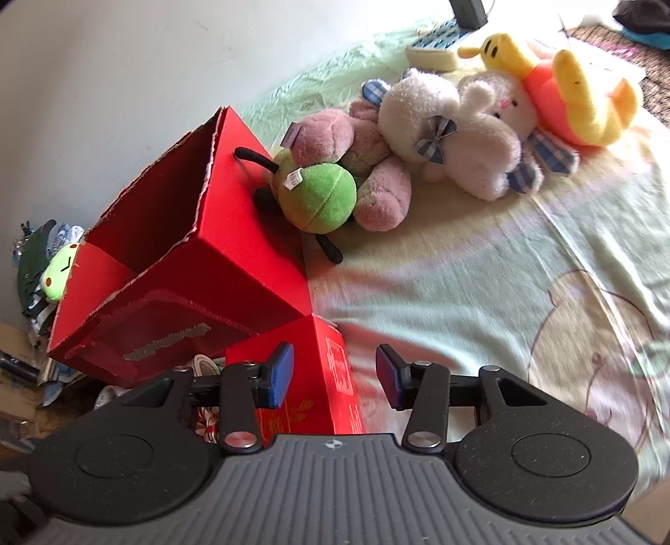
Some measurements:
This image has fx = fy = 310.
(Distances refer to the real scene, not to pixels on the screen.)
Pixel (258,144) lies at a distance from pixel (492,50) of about 26 cm.
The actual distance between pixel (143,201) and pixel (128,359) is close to 19 cm.
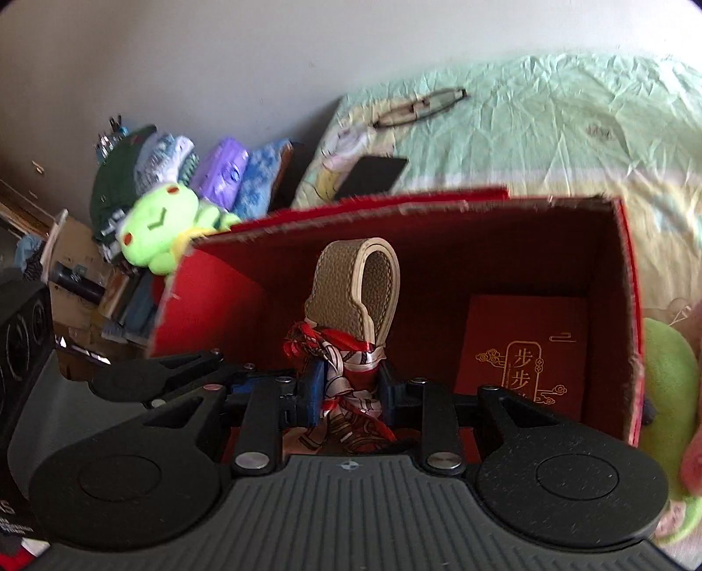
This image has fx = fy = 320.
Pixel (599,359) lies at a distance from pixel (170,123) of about 88 cm.
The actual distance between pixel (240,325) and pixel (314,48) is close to 44 cm.
